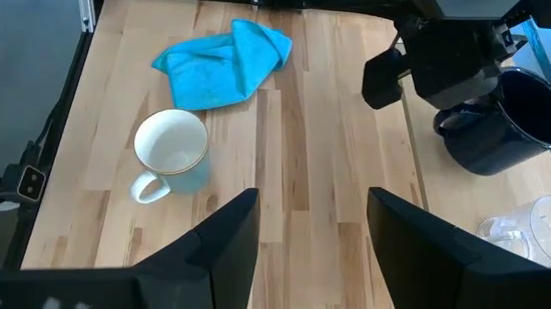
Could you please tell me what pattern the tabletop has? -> Wood grain in joined strips
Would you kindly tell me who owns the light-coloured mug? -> I'm sorry, but the photo can't show who owns the mug.
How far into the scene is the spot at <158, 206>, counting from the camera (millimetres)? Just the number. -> 509
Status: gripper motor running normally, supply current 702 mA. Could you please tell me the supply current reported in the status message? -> 702 mA
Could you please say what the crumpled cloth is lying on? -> The wooden tabletop
